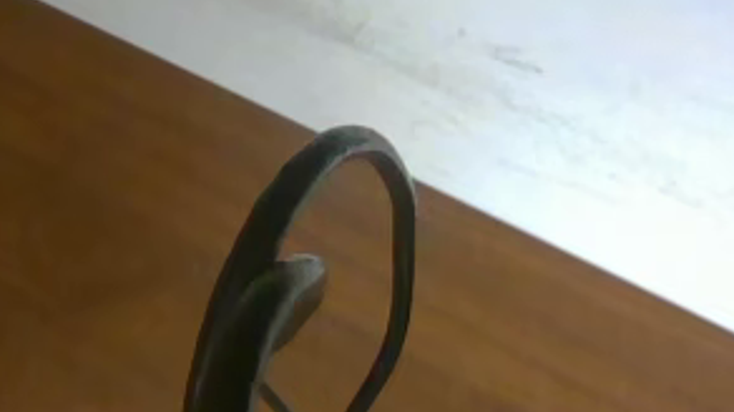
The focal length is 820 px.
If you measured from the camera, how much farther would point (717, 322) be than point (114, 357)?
From the viewpoint, point (717, 322) is farther than point (114, 357) by approximately 14.9 centimeters.

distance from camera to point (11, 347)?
Point (11, 347) is at a depth of 57.1 centimeters.

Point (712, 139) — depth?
The distance between the lens and point (712, 139) is 58.8 centimeters.

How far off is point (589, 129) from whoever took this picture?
Looking through the camera, point (589, 129) is about 62.0 centimeters away.

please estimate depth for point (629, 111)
The depth of point (629, 111) is 59.4 centimeters.

